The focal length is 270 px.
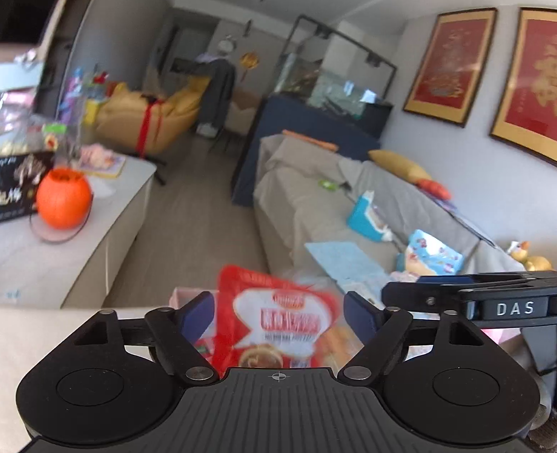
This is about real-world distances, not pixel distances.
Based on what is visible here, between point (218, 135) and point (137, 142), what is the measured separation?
2.22 m

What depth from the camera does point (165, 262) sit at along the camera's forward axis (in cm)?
115.1

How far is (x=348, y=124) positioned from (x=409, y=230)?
3.351 feet

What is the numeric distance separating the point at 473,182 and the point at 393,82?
1.32 m

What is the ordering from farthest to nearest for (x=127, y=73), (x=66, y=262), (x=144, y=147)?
(x=127, y=73)
(x=144, y=147)
(x=66, y=262)

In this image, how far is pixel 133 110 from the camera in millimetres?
1384

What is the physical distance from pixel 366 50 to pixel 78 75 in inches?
120.74

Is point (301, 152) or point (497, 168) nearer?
point (497, 168)

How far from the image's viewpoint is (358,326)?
11.3 cm

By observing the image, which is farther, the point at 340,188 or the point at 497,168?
the point at 340,188

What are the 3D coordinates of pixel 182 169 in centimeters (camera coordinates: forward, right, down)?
(230.8, -87.3, -52.4)

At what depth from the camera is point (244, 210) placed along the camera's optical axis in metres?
2.02

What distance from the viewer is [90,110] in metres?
2.33

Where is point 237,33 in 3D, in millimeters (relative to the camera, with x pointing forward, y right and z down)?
(4254, -796, -3819)

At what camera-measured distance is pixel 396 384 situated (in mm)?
52

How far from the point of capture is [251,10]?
3915mm

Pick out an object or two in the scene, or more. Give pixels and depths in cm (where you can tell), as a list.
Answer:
- grey covered sofa [313,195]: 135.7 cm
- cloth-covered tabletop [45,331]
- red snack packet [277,317]

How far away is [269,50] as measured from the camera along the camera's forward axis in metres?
4.46
